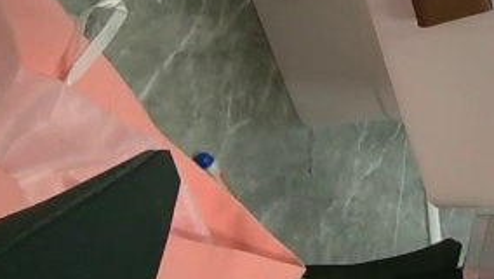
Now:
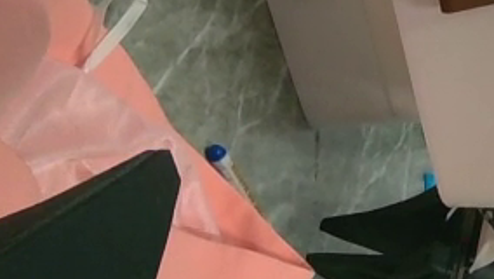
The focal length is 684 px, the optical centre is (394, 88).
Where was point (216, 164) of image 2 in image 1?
[205, 167]
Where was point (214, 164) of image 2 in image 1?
[203, 167]
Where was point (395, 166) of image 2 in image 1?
[392, 157]
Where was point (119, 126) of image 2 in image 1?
[104, 135]
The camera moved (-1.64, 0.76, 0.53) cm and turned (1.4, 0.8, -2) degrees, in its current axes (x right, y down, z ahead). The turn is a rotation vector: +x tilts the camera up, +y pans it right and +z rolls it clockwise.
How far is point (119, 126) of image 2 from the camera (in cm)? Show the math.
Same point in image 1: (104, 135)
Lens distortion: small
With the camera's turn undone = (104, 135) rotated by (-1.4, -0.8, 2) degrees = (90, 142)
Parallax in x = 90 - 119 = -29 px
Pixels from centre = 90 - 394 = -304 px
Depth = (focal length × move right - pixels from centre × move ahead) / parallax = (684 × (-1.64) - (-304) × 0.53) / (-29) = (-1121.76 - (-161.12)) / (-29) = -960.64 / (-29) = 33.1 cm
